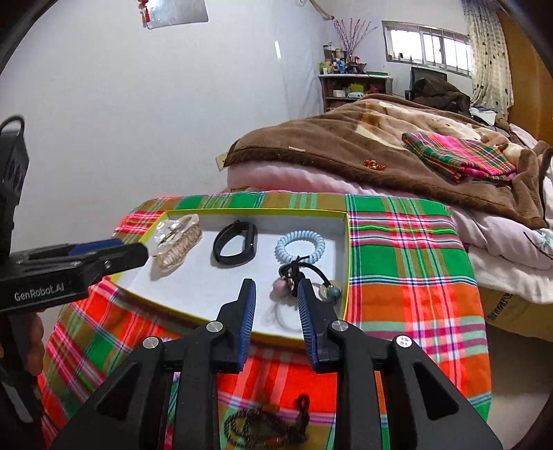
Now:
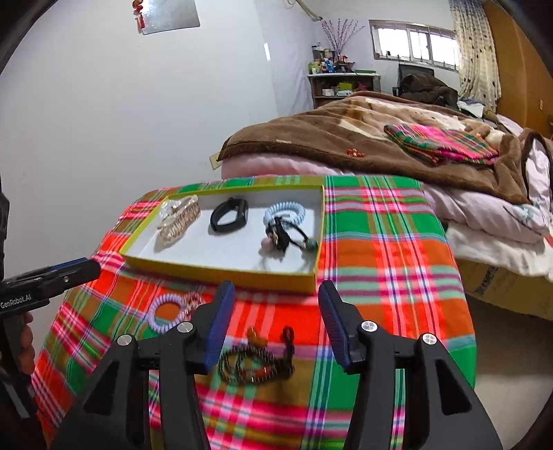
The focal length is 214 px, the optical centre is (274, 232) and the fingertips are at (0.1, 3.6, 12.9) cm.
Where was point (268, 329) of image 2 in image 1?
[280, 392]
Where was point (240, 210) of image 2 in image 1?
[248, 240]
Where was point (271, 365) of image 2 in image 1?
[283, 435]
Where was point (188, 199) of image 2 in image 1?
[188, 219]
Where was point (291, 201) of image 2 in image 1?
[308, 230]
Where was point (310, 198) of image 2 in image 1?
[330, 227]
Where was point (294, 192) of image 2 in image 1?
[312, 220]
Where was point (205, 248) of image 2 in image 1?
[207, 282]
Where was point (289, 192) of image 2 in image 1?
[306, 219]
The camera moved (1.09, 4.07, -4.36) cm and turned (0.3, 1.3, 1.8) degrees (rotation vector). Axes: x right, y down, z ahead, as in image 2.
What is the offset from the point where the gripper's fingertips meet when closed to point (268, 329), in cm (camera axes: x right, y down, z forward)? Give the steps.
In image 1: (280, 392)
Lens distortion: too large to triangulate
Depth by eye ≈ 17.7 cm
Right of the camera ≈ -0.6 cm
Down from the camera ≈ 8.7 cm
Offset = (right, down, depth) - fingertips = (-0.6, 8.7, 17.7) - (0.1, 3.6, 12.9) = (-0.7, 5.1, 4.8) cm
Between the fingers? no
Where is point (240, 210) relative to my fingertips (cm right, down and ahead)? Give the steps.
In image 1: (248, 240)
Lens distortion: small
Without the rotation = (248, 240) rotated by (-0.3, -1.3, -1.8) degrees = (243, 242)
Disparity in y = 242 - 210 = 32 px
Pixels from centre = 242 - 232 = 10 px
Depth = (focal length × move down - pixels from centre × move ahead) / disparity = (214 × 4.07 - 10 × (-4.36)) / 32 = (870.98 - (-43.6)) / 32 = 914.58 / 32 = 28.6 cm
Right of the camera ≈ -4.7 cm
Down from the camera ≈ -2.9 cm
Offset = (right, down, depth) - fingertips = (-4.7, -2.9, 28.6) - (0.1, 3.6, 12.9) = (-4.8, -6.5, 15.7) cm
Between the fingers? no
